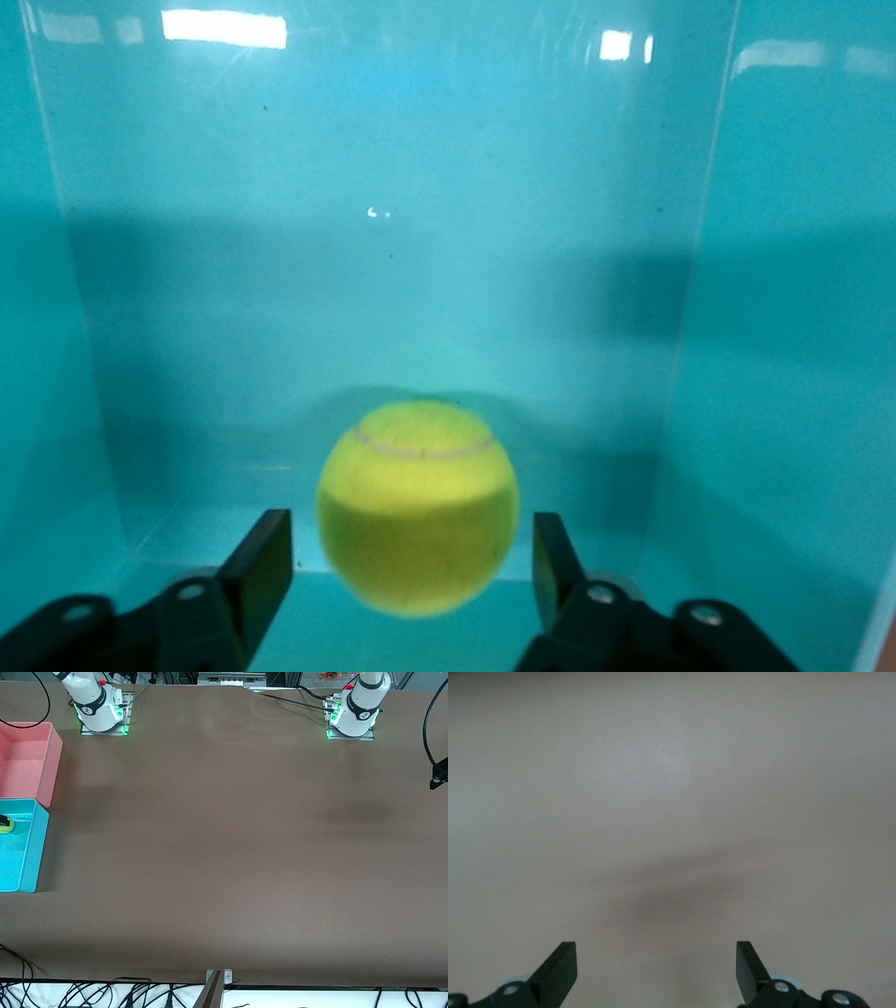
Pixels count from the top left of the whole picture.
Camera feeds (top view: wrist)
- In the gripper frame, how far must I translate up or down so I'm aligned with the ball seen at (416, 508)?
- Target offset 0.4 cm up.
- The ball seen at (416, 508) — how far ahead of the fingertips along the approach axis?
- About 1.1 cm.
